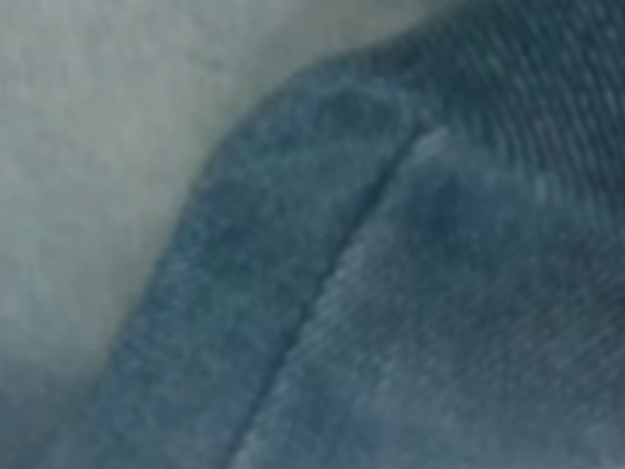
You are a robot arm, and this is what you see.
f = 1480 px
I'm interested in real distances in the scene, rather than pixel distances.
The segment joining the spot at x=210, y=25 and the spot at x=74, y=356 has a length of 2 inches.
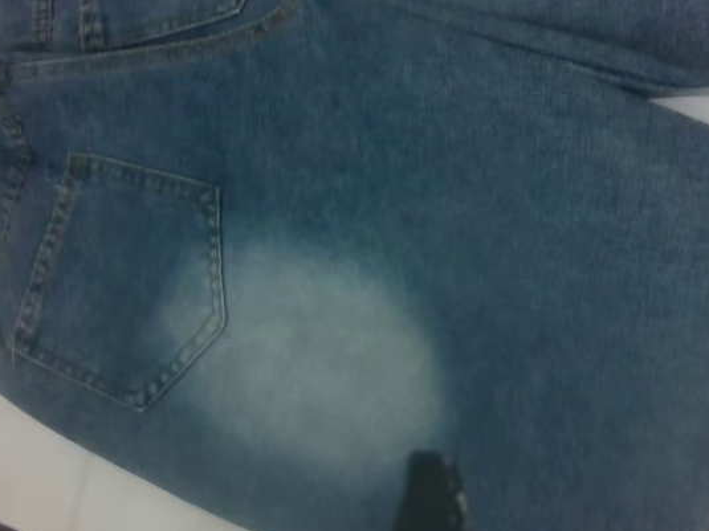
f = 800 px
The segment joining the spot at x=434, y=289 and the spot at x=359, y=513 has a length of 4 inches.
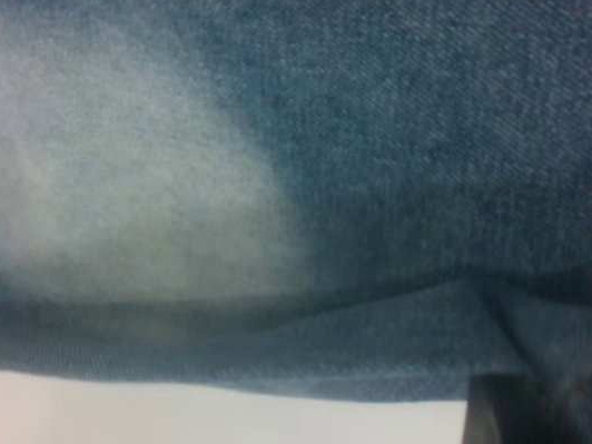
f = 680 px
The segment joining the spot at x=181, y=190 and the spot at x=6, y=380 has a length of 6 inches.
